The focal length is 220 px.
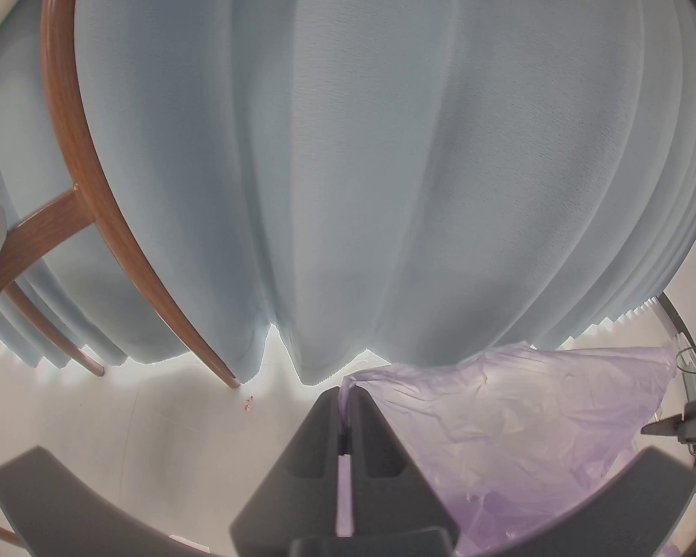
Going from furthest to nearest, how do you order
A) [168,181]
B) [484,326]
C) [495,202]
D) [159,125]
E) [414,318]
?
[414,318]
[484,326]
[495,202]
[168,181]
[159,125]

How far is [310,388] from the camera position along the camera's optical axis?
39.3cm

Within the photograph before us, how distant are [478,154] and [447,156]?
0.03m

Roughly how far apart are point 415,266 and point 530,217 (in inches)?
5.50

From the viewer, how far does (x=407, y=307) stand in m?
0.31

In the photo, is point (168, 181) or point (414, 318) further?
point (414, 318)

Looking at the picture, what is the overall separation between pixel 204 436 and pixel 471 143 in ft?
1.78

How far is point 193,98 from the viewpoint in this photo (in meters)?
0.13

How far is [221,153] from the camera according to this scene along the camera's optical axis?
0.20 m

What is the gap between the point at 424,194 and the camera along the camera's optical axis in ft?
0.70

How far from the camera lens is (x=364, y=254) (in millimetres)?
208

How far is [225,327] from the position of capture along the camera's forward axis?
0.27 m

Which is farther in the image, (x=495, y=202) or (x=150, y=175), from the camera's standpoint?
(x=495, y=202)

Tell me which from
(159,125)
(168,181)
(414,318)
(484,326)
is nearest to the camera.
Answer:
(159,125)

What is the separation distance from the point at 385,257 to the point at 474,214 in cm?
10.3

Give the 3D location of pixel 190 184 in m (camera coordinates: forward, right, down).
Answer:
(0.163, -0.141, -0.084)

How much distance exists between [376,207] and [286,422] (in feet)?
1.24

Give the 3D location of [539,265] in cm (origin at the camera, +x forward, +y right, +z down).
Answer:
(16.4, 17.3, -1.1)

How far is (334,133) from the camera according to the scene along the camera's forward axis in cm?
11.2

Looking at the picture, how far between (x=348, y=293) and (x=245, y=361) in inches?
9.07

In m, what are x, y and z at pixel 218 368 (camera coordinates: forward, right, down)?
(0.302, -0.202, 0.143)

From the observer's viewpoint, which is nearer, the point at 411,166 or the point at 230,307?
the point at 411,166

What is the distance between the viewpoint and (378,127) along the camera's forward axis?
123 millimetres
